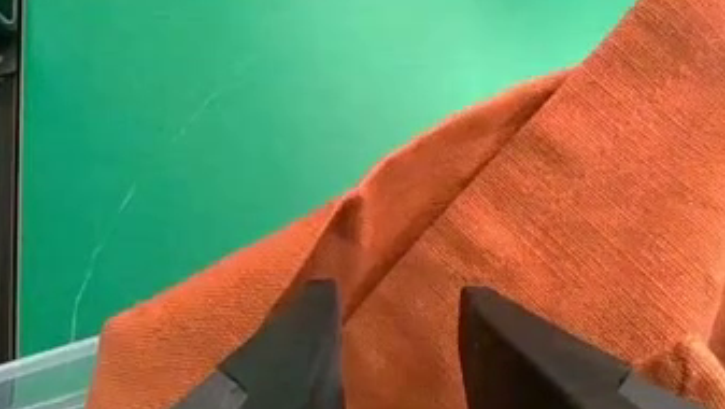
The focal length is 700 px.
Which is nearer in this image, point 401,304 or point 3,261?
point 401,304

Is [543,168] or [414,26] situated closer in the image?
[543,168]

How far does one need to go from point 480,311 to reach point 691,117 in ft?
0.143

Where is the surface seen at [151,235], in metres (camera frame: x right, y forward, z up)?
(-0.095, 0.312, -0.014)

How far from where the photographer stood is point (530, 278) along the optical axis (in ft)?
0.355

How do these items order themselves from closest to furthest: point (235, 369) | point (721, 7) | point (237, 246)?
point (235, 369) → point (721, 7) → point (237, 246)

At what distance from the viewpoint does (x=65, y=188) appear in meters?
0.325

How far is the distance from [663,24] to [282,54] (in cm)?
25.6

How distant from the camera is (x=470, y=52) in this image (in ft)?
1.088

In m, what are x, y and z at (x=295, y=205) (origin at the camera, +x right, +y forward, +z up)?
(-0.030, 0.311, 0.000)

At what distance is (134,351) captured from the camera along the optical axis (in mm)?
122

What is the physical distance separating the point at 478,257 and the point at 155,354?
0.189 ft

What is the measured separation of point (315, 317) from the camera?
9.0 cm

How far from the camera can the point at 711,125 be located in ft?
0.339

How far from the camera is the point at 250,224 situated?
310mm

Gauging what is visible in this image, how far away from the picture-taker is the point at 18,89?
0.349 metres

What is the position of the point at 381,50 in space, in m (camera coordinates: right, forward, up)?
(0.009, 0.337, 0.074)

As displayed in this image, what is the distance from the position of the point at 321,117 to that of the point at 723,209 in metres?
0.239

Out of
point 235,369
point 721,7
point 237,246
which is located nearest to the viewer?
point 235,369

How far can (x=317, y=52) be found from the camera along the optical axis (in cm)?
34.0

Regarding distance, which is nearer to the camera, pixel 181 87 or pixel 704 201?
pixel 704 201

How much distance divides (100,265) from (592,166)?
0.834 ft
